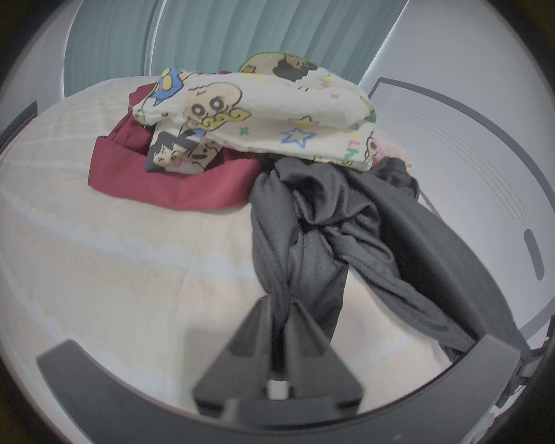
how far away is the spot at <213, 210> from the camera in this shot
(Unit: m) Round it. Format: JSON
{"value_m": 0.12}
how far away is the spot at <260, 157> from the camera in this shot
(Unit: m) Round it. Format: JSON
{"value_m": 0.12}
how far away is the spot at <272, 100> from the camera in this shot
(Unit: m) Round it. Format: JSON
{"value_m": 0.08}
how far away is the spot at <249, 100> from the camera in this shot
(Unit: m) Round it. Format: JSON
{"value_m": 0.08}
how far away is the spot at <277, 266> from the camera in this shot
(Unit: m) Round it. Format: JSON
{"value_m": 0.09}
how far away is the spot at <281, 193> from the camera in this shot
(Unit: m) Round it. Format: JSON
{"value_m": 0.11}
